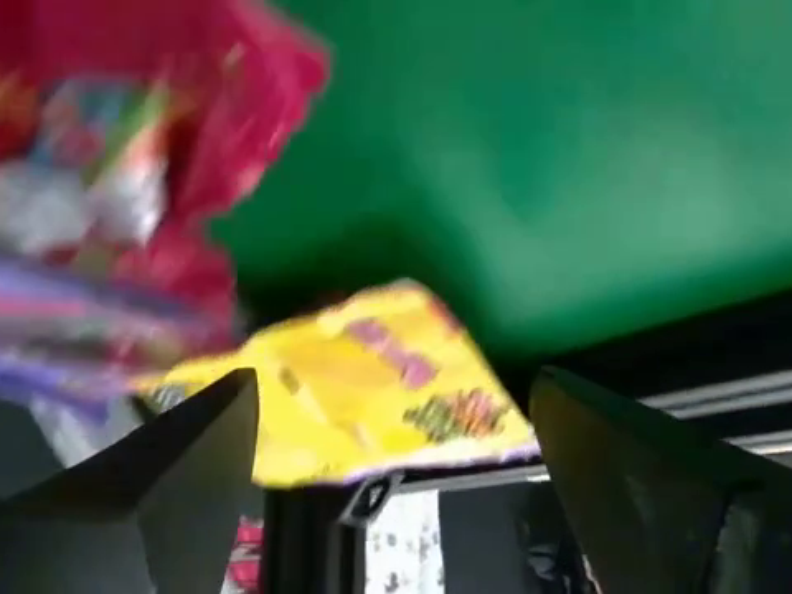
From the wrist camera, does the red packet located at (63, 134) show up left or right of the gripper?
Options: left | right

left

